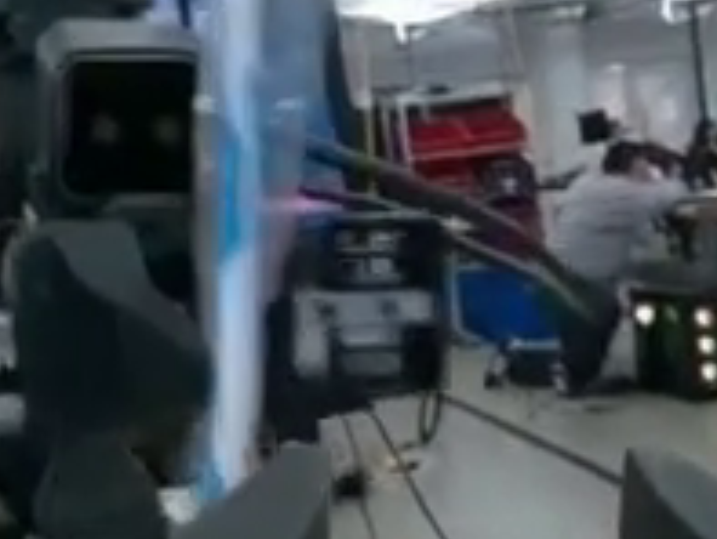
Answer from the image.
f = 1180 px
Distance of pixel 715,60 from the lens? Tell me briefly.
About 5.58 m from the camera.
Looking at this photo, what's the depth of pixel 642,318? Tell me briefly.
It's about 5.25 m away.
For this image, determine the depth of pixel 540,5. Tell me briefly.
Pixel 540,5 sits about 5.65 m away.
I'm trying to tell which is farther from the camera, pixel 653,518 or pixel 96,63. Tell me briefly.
It would be pixel 96,63.
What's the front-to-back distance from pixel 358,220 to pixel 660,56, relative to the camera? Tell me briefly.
5.32 m.
